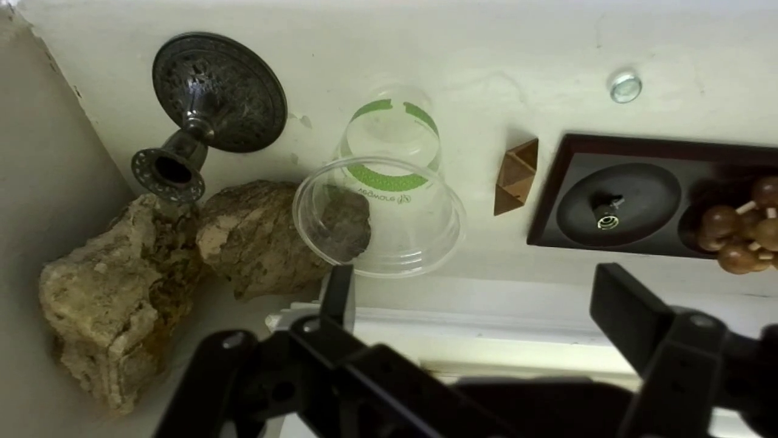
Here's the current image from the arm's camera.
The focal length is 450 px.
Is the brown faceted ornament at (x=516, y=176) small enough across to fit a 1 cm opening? No
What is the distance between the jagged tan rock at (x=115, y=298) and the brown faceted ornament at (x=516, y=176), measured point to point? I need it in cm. 29.7 cm
